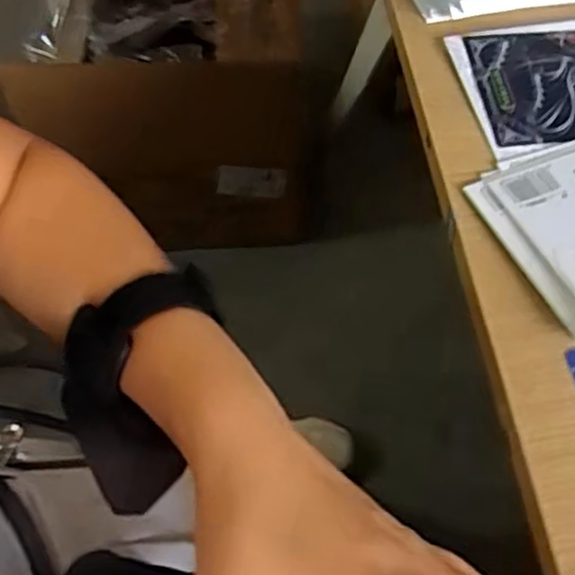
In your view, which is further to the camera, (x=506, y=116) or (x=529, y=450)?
(x=506, y=116)

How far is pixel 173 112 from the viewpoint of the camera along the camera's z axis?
40.62 inches

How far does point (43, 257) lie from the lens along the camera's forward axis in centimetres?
32.3

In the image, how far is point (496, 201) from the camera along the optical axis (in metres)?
0.427

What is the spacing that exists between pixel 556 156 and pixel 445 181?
0.079 m

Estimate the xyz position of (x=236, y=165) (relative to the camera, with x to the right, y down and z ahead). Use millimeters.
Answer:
(-77, -193, 1098)

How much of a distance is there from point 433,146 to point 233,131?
621mm

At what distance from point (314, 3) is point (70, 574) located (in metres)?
1.415

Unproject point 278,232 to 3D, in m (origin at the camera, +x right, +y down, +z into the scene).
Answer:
(-0.012, -0.103, 1.273)

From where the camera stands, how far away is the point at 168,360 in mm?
298

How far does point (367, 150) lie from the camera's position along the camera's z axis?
127.5cm

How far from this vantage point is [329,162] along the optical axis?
127.0 cm

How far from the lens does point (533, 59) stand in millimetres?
488

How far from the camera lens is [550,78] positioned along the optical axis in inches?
18.83

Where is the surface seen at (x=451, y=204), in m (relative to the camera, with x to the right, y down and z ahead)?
(0.104, -0.053, 0.436)

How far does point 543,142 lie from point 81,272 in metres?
0.305

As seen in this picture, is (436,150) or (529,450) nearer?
(529,450)

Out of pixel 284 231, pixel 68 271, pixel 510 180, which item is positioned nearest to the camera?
pixel 68 271

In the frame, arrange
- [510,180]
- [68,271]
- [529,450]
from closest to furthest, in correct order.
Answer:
[68,271]
[529,450]
[510,180]

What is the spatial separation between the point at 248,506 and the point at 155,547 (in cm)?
24.6

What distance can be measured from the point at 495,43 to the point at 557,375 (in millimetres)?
261

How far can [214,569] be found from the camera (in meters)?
0.251
